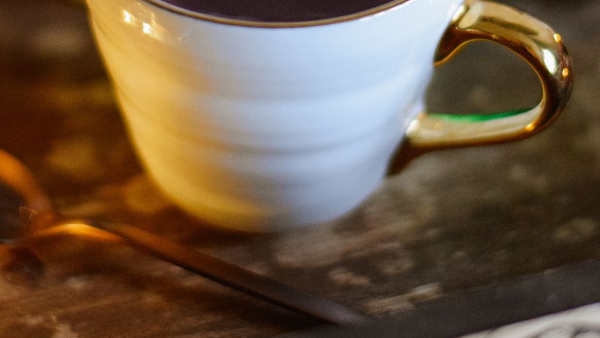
The gold teacup handle at pixel [523, 46] is approximately 3cm in width.
The straight-line distance between the white teacup at pixel [292, 75] and the gold teacup handle at pixel [523, 46] is 5cm.
